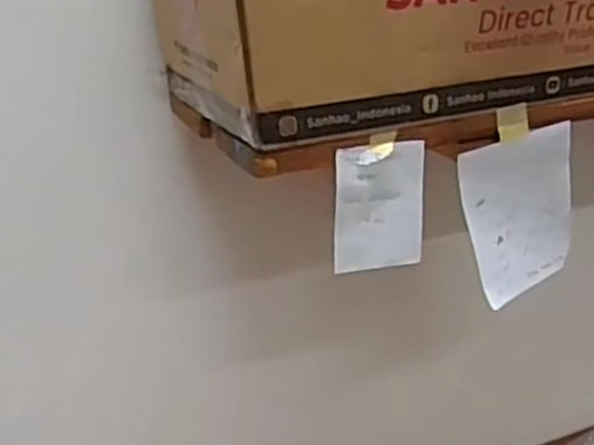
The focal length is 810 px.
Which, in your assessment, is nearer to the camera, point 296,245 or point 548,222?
point 548,222

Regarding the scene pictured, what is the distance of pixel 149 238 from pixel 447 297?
418 millimetres

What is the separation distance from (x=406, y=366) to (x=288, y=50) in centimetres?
67.4

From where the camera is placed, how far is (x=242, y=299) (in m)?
1.130

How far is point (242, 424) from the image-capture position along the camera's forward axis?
3.768 ft

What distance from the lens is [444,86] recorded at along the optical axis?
65.6 centimetres

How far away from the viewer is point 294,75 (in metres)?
0.609

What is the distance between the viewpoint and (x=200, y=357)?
112.6 centimetres

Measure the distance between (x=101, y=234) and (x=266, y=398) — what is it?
1.069ft

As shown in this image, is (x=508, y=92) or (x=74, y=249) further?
(x=74, y=249)

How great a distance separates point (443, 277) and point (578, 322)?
0.364 metres

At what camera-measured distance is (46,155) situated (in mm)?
988

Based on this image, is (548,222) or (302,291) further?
(302,291)

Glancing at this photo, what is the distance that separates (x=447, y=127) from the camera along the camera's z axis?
0.673 metres

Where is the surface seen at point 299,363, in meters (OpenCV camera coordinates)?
(0.004, 0.202, 1.160)

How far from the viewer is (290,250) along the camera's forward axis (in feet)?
3.704

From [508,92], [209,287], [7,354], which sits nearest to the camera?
[508,92]

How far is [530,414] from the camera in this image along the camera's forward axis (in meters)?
1.251

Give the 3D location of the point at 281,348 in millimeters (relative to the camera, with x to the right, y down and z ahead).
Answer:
(-21, 179, 1151)

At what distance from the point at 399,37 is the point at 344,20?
48mm

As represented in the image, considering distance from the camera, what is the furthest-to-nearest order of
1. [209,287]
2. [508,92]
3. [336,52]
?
[209,287], [508,92], [336,52]

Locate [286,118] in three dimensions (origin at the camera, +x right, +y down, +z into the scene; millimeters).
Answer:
(-7, -76, 616)

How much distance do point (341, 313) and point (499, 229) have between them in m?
0.470
